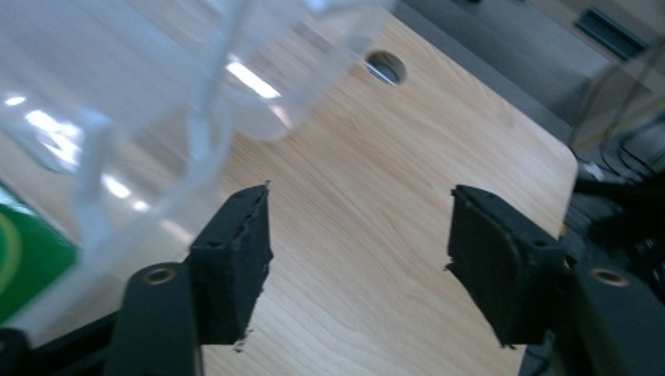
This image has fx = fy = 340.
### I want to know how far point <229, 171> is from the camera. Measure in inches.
10.9 inches.

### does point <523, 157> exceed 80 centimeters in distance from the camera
Nope.

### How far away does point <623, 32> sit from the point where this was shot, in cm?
106.0 centimeters.

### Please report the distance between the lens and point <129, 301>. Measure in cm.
5.9 centimeters.

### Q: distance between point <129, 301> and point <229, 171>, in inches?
8.8 inches.

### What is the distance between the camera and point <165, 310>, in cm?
5.7 centimeters.

